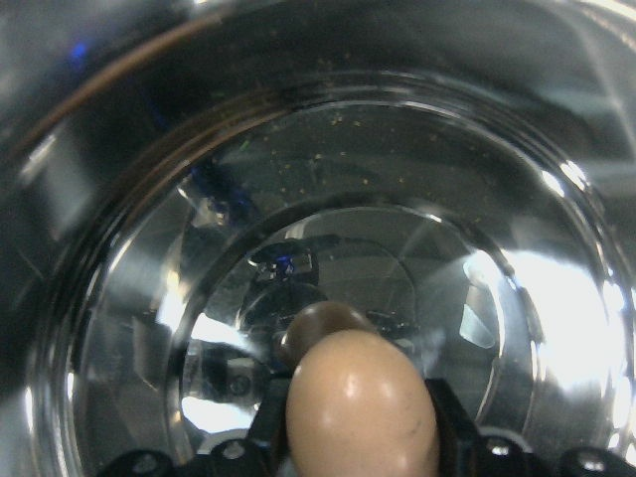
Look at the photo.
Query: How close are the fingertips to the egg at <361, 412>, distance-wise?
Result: 26 millimeters
